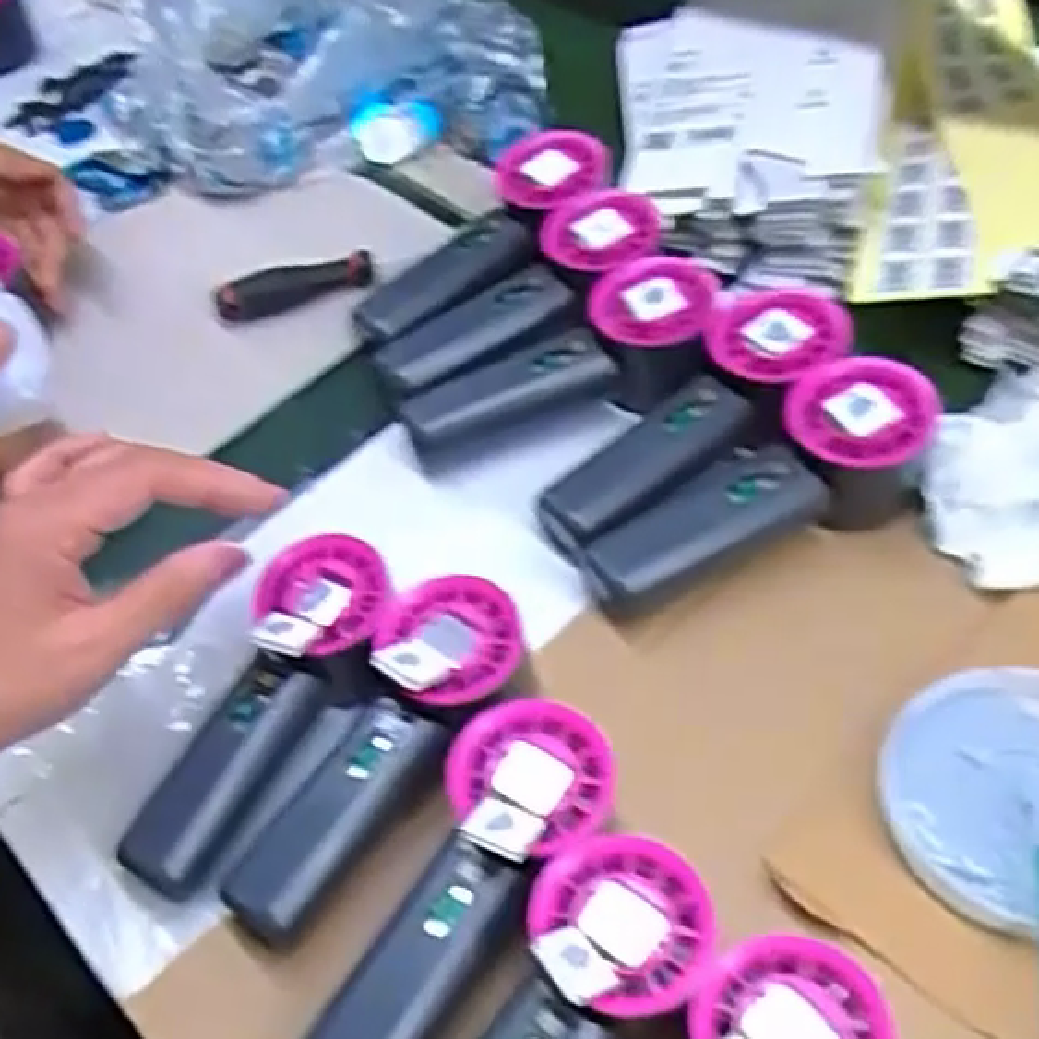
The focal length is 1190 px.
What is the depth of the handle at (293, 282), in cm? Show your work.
Edge pixels: (215, 308), (373, 263)
True span: about 9.2 cm
Span in the image = sqrt((373 - 215)^2 + (308 - 263)^2) = 164 px
Depth = focal length * true span / span in the image = 1190 * 9.2 / 164 = 66.8 cm
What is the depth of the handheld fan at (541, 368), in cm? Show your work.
Edge pixels: (404, 407), (712, 303)
True span: about 15.7 cm
Span in the image = sqrt((712 - 404)^2 + (407 - 303)^2) = 325 px
Depth = focal length * true span / span in the image = 1190 * 15.7 / 325 = 57.5 cm
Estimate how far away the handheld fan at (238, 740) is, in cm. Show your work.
Edge pixels: (362, 540), (171, 899)
True span: about 16.0 cm
Span in the image = sqrt((362 - 171)^2 + (899 - 540)^2) = 407 px
Depth = focal length * true span / span in the image = 1190 * 16.0 / 407 = 46.8 cm
